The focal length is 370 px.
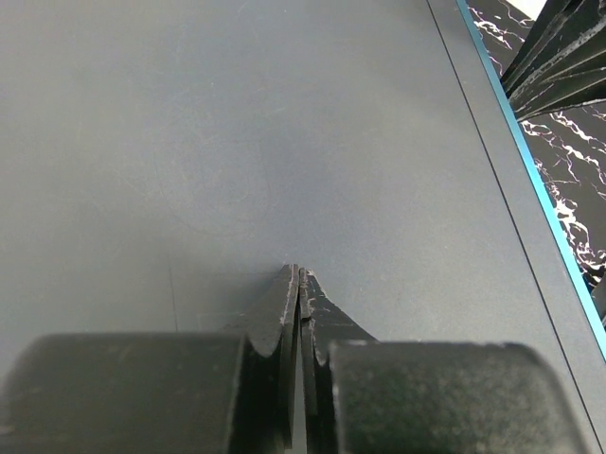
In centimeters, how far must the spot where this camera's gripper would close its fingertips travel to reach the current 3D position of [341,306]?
2.1

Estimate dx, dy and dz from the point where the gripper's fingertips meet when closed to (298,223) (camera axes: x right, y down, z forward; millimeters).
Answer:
(-1, -22, 13)

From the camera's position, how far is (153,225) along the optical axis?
0.527 feet

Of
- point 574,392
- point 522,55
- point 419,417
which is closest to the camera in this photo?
point 419,417

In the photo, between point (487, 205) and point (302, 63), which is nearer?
point (487, 205)

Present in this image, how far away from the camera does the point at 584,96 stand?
0.620 ft

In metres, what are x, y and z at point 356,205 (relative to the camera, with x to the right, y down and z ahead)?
(0.023, -0.011, 0.164)

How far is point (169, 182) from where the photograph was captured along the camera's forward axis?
0.167 meters

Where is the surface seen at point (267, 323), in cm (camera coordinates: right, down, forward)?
(-0.9, 2.2, 8.9)

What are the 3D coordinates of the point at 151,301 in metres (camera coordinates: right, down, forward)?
(-0.063, 0.029, 0.151)

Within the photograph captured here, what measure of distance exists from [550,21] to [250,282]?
183 millimetres

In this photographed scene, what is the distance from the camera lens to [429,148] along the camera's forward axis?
0.567 feet

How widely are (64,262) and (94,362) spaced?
5.83 inches

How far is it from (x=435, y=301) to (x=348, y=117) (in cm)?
9.3

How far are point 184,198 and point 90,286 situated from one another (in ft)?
0.174

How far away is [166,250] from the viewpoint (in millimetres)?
157

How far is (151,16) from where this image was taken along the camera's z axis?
19.4 cm

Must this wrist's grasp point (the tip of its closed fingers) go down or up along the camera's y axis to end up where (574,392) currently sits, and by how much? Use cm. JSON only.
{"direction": "down", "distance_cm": 4.4}

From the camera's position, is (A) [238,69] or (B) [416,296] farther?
(A) [238,69]

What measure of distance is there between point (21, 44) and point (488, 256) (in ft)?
0.818

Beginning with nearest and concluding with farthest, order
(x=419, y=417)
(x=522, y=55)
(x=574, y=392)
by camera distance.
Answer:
1. (x=419, y=417)
2. (x=574, y=392)
3. (x=522, y=55)

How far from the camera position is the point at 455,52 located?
7.44 inches

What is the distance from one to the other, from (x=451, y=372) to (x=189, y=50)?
0.659 ft

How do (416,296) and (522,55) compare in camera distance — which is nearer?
(416,296)

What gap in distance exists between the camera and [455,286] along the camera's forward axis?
154 millimetres

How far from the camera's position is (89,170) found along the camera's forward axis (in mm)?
167

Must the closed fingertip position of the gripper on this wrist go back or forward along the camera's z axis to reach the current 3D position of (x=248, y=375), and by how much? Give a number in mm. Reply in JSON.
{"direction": "back", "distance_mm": 110}
